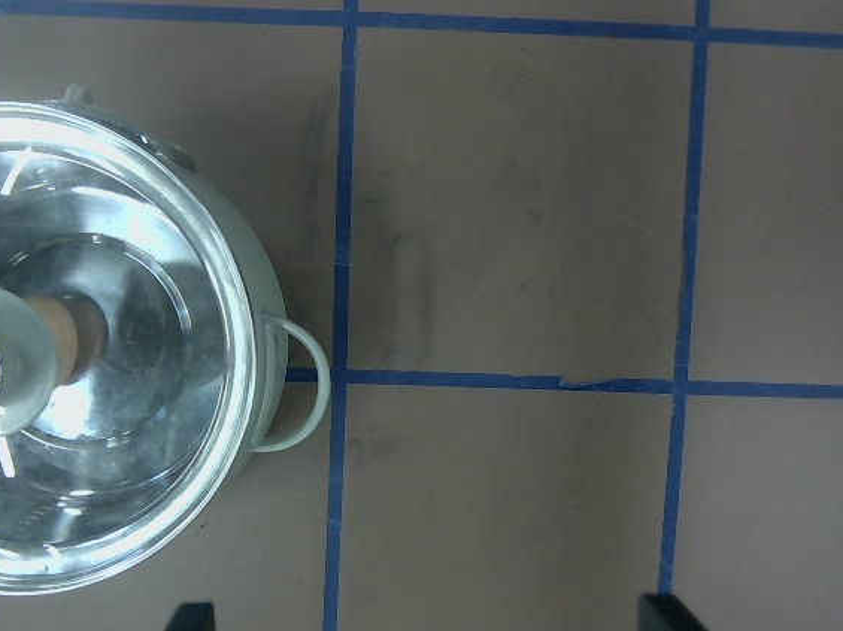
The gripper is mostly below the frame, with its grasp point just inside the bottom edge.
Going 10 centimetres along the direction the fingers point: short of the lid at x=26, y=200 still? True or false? true
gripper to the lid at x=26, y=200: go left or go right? left
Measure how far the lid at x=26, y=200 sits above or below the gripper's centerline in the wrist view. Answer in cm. up: 12.5 centimetres
